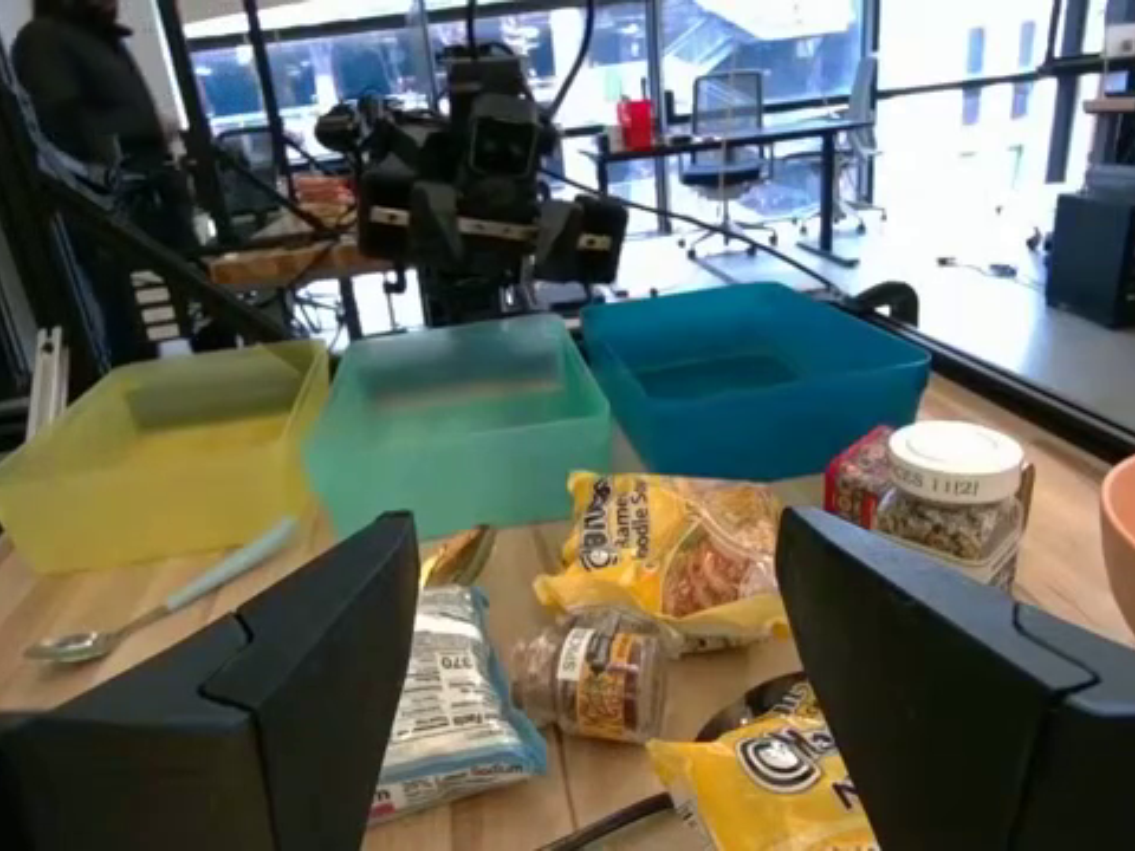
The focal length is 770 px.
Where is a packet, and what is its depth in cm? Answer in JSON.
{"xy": [760, 783], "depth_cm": 20.7}
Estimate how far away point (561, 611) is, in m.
0.346
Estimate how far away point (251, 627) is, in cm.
7.1
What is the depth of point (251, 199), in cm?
192.6
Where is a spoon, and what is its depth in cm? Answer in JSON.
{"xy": [76, 648], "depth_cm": 39.6}
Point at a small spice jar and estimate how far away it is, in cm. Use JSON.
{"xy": [949, 507], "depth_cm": 27.0}
